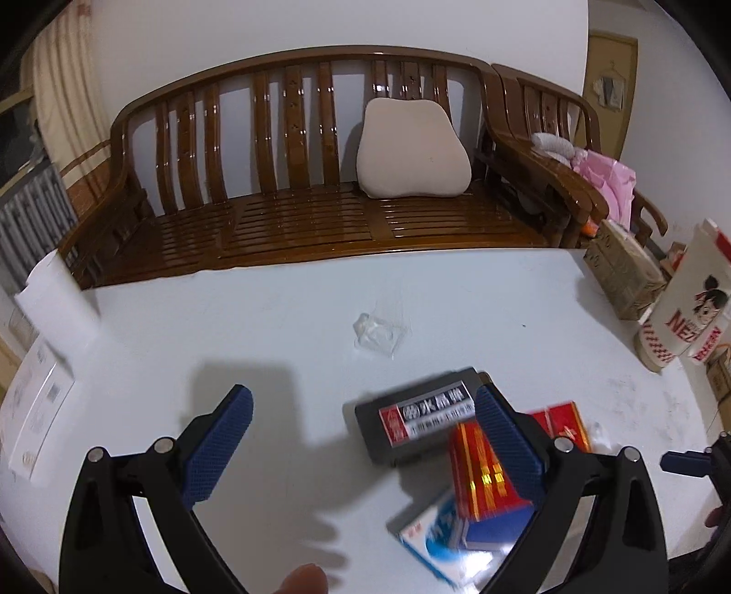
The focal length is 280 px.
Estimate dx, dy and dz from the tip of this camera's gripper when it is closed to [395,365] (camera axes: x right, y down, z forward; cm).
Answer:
(2.8, 1.6, 10.7)

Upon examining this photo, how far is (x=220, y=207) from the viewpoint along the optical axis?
0.948 m

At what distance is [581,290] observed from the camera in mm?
296

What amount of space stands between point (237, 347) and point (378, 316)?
142 mm

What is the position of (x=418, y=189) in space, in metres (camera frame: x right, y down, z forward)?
(0.190, -0.404, 0.893)

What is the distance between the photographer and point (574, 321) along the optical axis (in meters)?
0.262

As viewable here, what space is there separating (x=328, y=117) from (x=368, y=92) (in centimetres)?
21.3

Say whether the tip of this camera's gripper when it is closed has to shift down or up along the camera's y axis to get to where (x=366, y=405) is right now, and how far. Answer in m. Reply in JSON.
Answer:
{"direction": "down", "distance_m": 0.034}

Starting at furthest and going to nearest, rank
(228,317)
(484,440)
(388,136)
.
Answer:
1. (388,136)
2. (228,317)
3. (484,440)

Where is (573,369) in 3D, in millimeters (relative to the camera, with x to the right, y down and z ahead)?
(213, 63, 220)

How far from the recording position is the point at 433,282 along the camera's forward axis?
12.11 inches

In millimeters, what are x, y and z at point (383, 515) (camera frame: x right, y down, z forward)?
(14, 143, 154)

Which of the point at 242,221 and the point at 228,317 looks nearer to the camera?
the point at 228,317

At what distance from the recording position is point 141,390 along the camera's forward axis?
0.209m

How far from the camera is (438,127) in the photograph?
83.6 cm

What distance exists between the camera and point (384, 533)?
0.144 metres

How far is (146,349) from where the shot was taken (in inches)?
9.55

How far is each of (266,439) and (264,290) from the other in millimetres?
168

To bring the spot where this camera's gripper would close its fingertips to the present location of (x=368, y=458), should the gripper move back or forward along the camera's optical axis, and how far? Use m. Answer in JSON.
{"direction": "forward", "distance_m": 0.053}

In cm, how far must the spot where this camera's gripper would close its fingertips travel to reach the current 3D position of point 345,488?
10.1

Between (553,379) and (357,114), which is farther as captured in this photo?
(357,114)

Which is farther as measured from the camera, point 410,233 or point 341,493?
point 410,233

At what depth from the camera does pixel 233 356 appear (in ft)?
0.797

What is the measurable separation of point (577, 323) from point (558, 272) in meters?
0.092

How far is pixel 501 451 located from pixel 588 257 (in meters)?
0.411

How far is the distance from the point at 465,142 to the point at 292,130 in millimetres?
748

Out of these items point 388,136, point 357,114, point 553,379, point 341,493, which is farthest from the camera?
point 357,114
